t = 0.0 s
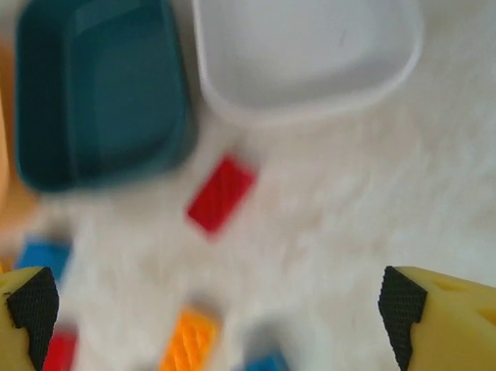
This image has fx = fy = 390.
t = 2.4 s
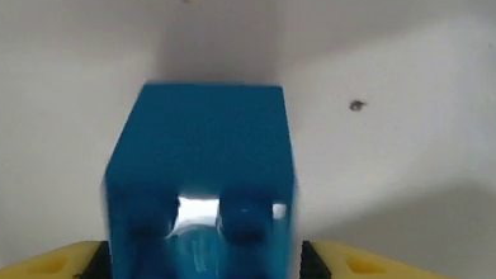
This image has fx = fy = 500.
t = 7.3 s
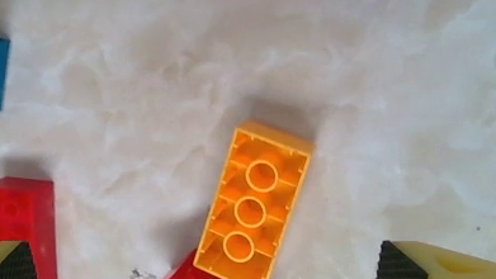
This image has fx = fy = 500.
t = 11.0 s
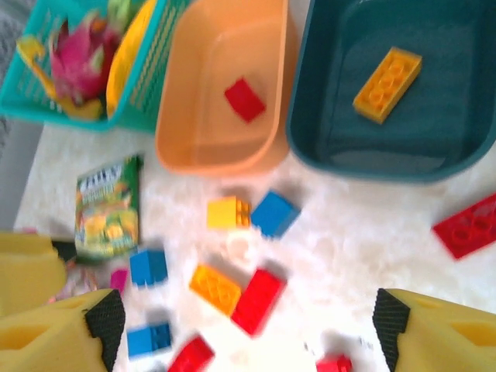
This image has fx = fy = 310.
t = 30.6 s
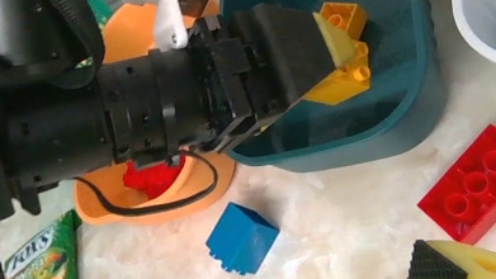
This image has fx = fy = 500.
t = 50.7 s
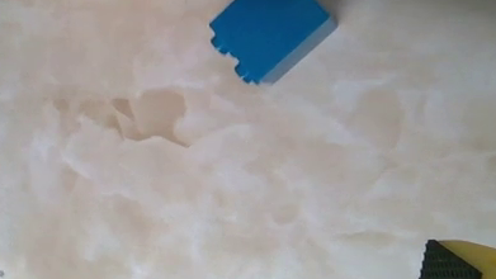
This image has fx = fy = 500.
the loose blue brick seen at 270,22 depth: 19.7 cm
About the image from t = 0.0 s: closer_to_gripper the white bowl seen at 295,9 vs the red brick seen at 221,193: the red brick
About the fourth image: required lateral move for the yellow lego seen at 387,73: right
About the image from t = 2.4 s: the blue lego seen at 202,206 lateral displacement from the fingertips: 0.1 cm left
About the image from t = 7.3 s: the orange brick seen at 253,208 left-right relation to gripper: right
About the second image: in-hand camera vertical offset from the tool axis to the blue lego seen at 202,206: 1.8 cm up
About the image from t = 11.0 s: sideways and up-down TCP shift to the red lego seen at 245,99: 0.3 cm left, 1.3 cm up
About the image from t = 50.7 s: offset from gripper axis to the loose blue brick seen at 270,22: 2.6 cm right, 0.6 cm up
